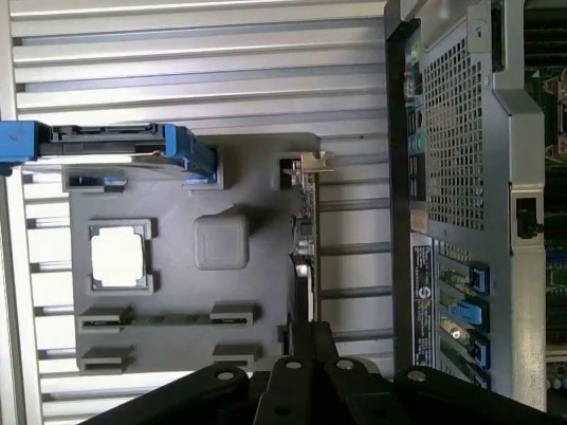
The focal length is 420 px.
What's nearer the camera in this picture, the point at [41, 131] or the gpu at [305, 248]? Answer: point at [41, 131]
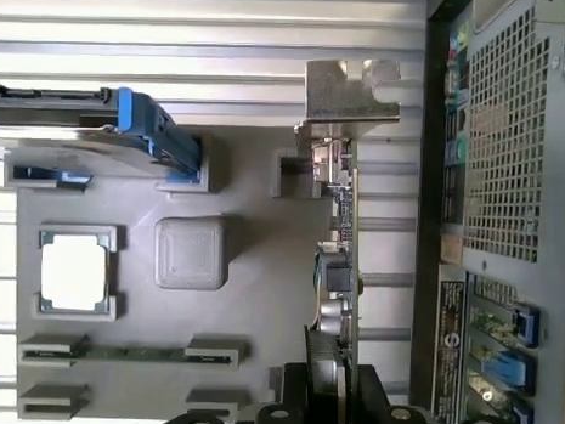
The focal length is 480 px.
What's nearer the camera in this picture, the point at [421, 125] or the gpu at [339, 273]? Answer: gpu at [339, 273]
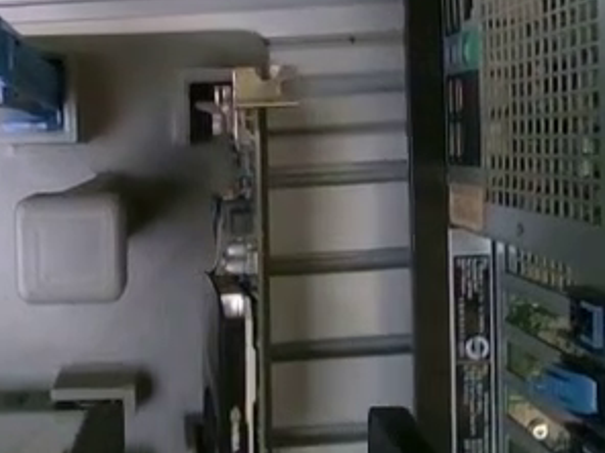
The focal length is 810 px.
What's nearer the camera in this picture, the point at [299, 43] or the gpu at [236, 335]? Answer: gpu at [236, 335]
